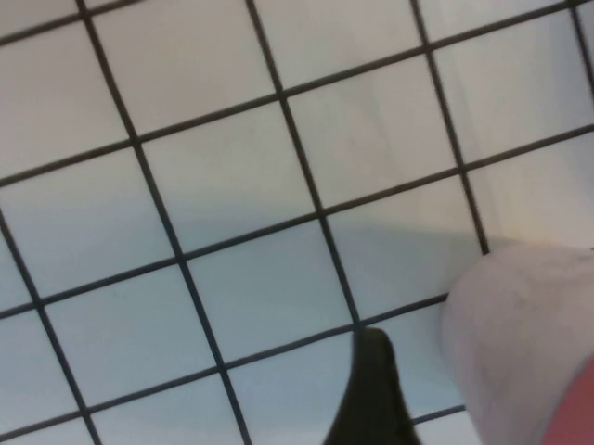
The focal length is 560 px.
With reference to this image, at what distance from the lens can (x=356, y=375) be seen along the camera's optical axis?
0.310 feet

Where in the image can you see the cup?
(520, 344)

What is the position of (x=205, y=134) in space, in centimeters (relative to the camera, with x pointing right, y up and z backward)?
(-3.1, 3.1, -18.8)

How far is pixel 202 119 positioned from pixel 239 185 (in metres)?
0.03

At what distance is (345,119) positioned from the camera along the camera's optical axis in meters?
0.19

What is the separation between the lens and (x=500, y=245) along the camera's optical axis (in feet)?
0.65

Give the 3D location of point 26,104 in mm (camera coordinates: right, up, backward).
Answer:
(-88, 40, -184)

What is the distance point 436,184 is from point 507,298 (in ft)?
0.18

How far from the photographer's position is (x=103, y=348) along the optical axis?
0.20m

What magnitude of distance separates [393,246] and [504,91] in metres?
0.06

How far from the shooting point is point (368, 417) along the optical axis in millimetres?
81

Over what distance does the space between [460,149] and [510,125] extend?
1.9 centimetres

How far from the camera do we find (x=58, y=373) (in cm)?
19.6

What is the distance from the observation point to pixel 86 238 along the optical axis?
0.19 meters

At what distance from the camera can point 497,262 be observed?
180 millimetres
